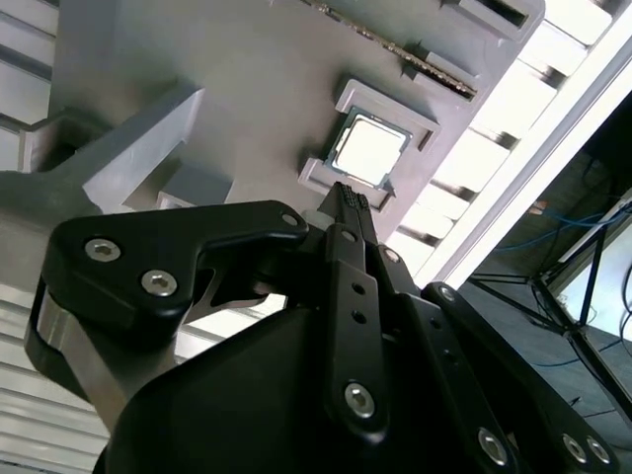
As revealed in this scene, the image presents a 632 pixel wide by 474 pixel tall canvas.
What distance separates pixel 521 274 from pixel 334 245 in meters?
1.467

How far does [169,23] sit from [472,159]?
186 millimetres

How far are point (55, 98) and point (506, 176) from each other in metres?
0.271

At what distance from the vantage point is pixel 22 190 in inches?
3.89

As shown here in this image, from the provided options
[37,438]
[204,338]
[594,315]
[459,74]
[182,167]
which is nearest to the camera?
[459,74]

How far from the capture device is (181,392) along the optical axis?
60mm

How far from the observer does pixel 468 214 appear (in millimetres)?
261

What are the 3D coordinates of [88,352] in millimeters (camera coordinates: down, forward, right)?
(21, 70, -41)

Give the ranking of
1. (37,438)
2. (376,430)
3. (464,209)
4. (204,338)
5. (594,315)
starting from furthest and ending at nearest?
(594,315)
(37,438)
(204,338)
(464,209)
(376,430)

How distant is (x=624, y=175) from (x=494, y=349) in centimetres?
129.9

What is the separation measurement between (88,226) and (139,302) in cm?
2.3

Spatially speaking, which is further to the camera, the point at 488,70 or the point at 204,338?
the point at 204,338

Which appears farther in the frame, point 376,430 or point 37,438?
point 37,438

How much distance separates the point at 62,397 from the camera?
374mm

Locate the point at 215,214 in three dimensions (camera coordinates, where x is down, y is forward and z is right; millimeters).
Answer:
(-5, 101, -26)

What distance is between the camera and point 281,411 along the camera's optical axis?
6.4cm

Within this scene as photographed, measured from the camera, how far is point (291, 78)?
8.23 inches

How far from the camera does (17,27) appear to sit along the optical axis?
0.203m

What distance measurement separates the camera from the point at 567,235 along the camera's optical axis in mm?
1243

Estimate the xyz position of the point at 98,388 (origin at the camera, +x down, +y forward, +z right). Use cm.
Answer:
(2.8, 6.9, -3.9)

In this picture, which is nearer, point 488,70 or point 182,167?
point 488,70

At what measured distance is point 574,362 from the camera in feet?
5.408

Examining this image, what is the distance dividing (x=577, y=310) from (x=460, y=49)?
4.464ft
